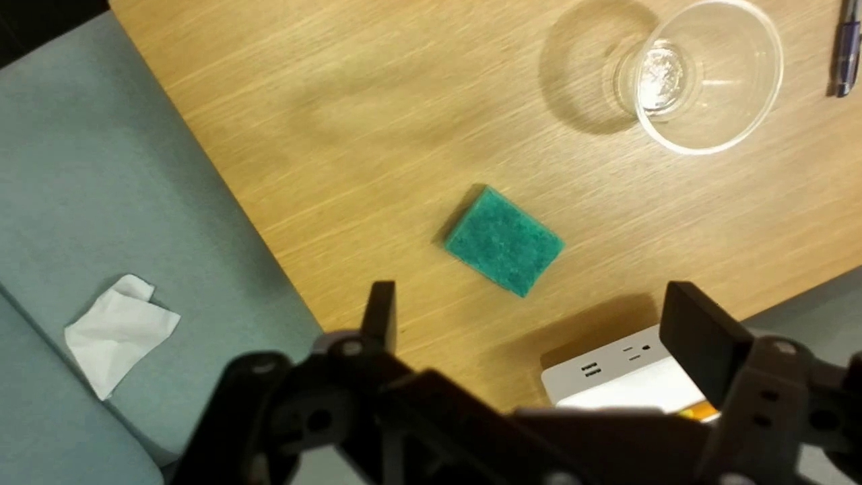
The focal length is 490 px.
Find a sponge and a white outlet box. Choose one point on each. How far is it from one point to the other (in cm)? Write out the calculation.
Sponge: at (505, 243), depth ≈ 40.6 cm
White outlet box: at (626, 379), depth ≈ 38.6 cm
Difference across the image ≈ 14.1 cm
Depth difference = 40.6 - 38.6 = 2.0 cm
Total distance = √(difference across the image² + depth difference²) = √(14.1² + 2.0²) = 14.2 cm
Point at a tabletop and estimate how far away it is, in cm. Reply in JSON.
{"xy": [289, 155], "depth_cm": 38.7}
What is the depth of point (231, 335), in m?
0.72
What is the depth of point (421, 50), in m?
0.37
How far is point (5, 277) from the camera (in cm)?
66.7
